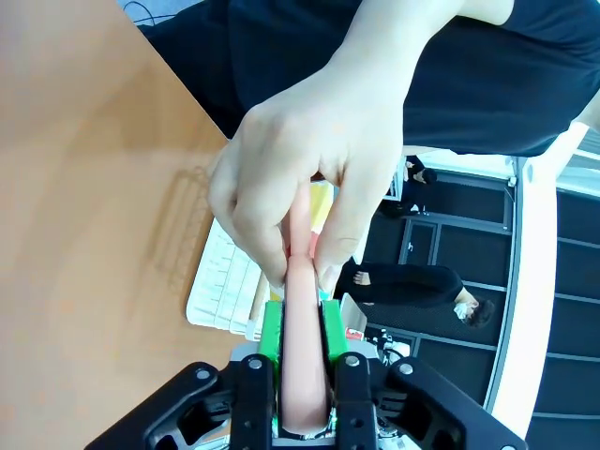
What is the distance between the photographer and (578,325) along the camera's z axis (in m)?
3.70

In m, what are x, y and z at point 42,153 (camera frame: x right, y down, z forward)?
(-0.263, -0.079, 0.272)

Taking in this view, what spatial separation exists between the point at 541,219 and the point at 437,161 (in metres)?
1.97

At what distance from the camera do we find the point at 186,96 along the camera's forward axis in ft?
1.51

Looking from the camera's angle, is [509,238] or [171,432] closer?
[171,432]

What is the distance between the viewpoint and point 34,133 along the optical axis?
0.26 m

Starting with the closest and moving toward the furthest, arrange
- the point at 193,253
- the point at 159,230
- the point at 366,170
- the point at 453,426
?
1. the point at 453,426
2. the point at 366,170
3. the point at 159,230
4. the point at 193,253

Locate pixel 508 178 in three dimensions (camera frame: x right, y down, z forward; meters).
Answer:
(3.412, -0.841, 4.798)

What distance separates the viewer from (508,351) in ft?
12.76

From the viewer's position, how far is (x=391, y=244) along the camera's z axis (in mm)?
5293

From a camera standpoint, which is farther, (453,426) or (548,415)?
(548,415)

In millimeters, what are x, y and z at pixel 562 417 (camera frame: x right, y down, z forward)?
(3855, 2746, 3319)

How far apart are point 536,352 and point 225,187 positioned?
17.063 feet

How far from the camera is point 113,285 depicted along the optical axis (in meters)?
0.39

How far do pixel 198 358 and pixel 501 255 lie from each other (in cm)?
512.5

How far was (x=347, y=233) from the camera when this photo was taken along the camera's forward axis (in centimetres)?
19.7

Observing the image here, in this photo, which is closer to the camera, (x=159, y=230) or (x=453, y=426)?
(x=453, y=426)

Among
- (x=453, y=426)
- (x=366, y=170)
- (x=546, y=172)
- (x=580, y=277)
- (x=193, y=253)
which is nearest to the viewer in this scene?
(x=453, y=426)

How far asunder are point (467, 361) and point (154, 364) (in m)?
4.74

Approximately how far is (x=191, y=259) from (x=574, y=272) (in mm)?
5595

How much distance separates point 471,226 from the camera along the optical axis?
4881 millimetres

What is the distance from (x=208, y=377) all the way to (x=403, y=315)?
4931 mm

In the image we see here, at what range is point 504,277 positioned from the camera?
4412 mm
